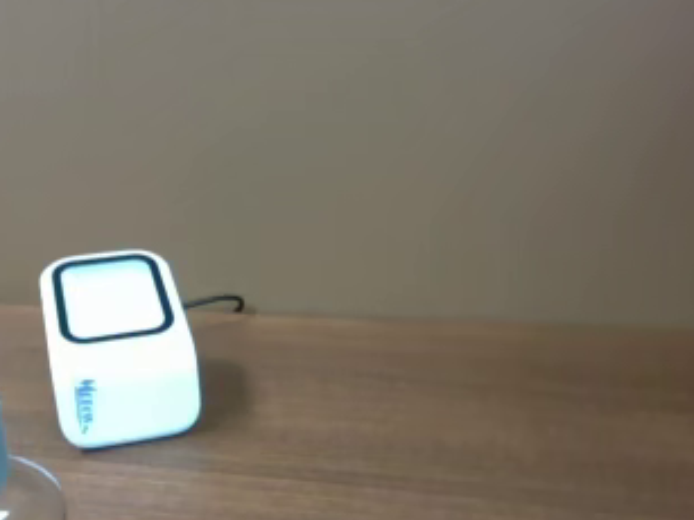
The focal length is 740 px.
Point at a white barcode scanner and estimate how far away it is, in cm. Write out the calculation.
Pixel: (116, 328)
Opposite edges: (50, 357), (191, 335)
Size in pixels = √((191 − 50)² + (357 − 335)²) = 143 px
Real size ≈ 8.7 cm
Distance from the camera = focal length × real size / size in pixels = 740 × 8.7 / 143 = 45.0 cm
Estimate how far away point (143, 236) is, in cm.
63.2
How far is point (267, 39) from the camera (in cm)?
54.5
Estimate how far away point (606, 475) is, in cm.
42.4
